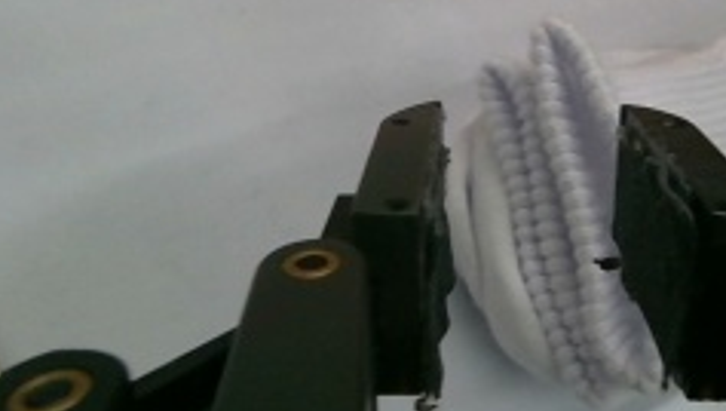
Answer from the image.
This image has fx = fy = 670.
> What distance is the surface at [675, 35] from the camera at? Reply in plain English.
By my estimate, the surface at [675, 35] is 21.7 cm from the camera.
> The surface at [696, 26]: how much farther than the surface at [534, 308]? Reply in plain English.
The additional distance from the camera to the surface at [696, 26], beyond the surface at [534, 308], is 10.8 cm.
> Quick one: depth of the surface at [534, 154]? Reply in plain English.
The surface at [534, 154] is at a depth of 12.0 cm.
